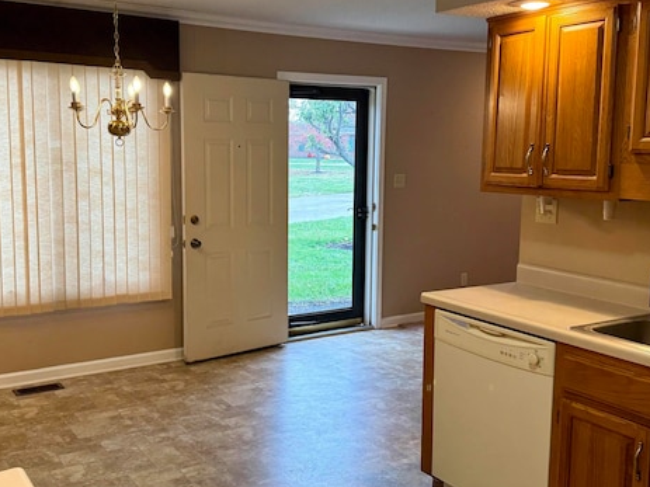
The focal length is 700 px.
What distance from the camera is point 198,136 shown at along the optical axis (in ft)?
15.7

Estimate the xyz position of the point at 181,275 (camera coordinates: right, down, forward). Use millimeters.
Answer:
(-1024, 230, 4969)

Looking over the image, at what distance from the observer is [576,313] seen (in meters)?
2.80

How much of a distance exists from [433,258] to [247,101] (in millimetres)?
2320

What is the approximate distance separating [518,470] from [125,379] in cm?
276

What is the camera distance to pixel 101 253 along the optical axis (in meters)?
4.57

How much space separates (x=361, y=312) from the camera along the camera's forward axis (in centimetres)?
616

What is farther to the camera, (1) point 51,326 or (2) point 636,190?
(1) point 51,326

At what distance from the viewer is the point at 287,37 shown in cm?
524

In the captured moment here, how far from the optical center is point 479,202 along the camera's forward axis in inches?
257

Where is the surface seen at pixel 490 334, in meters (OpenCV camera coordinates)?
(0.64, 0.35, 2.78)

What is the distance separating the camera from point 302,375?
476 cm

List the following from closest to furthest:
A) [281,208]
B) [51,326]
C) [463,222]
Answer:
[51,326] → [281,208] → [463,222]

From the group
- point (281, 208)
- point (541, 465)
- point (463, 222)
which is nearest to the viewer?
point (541, 465)

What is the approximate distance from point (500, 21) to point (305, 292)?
11.0 feet

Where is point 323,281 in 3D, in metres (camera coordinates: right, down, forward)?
(-0.02, 0.32, 6.03)

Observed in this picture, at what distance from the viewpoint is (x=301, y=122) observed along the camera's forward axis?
18.6ft

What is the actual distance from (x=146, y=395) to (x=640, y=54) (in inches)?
128

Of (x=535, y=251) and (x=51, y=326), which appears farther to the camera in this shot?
(x=51, y=326)

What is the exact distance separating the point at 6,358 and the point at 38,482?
143cm

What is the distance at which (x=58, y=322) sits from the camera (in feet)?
14.8

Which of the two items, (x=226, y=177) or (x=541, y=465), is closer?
(x=541, y=465)

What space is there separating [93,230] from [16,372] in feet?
3.37
